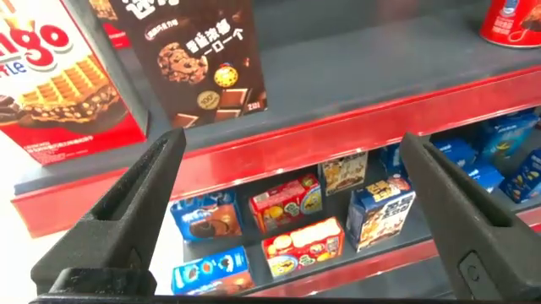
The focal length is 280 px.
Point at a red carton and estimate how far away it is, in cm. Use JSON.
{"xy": [66, 118], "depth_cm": 19.7}
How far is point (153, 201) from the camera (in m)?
0.094
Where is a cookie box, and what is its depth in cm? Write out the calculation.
Pixel: (308, 245)
Edges: (267, 259), (343, 234)
Size in pixels = √((343 − 267)² + (259 − 234)²) = 80 px
True size ≈ 13.5 cm
Distance from the camera = focal length × true size ÷ size in pixels = 280 × 13.5 ÷ 80 = 47.2 cm
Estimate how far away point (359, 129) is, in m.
0.243
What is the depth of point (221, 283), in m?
0.443
